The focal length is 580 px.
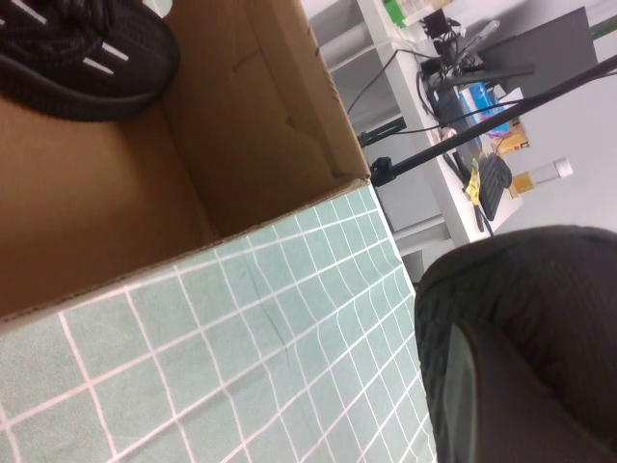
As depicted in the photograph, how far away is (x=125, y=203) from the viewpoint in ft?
1.135

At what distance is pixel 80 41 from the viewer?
0.920 ft

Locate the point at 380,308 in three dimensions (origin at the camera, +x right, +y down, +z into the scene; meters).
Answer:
(0.079, 0.072, 0.613)

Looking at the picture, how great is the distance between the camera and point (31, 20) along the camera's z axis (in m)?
0.253

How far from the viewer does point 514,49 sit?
1.785 meters

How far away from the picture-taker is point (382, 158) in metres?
0.920

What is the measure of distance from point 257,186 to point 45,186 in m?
0.133

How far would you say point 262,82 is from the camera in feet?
1.196

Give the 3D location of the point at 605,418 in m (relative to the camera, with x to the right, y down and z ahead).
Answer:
(0.048, 0.028, 0.093)

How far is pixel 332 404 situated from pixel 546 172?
1.609 m

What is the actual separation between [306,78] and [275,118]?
1.26 inches

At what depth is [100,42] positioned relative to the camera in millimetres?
293

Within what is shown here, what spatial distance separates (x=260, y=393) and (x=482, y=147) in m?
1.316

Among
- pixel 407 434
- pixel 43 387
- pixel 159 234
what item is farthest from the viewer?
pixel 407 434

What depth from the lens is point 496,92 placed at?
76.59 inches

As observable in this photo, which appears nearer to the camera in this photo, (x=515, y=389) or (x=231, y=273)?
(x=515, y=389)

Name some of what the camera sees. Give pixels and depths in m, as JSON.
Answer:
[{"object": "box", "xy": [252, 124], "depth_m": 0.376}]

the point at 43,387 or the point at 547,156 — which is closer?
the point at 43,387
